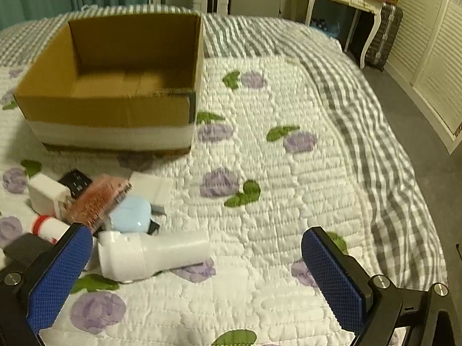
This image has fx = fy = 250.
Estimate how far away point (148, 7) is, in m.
0.575
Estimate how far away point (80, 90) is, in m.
0.390
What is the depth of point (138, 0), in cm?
200.7
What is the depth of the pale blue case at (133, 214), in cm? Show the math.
Actual size: about 4.2 cm
Endpoints: (108, 214), (151, 214)
Apparent size = 151 - 108 = 43 px
Distance from the camera = focal length * actual size / apparent size = 250 * 4.2 / 43 = 24.4 cm
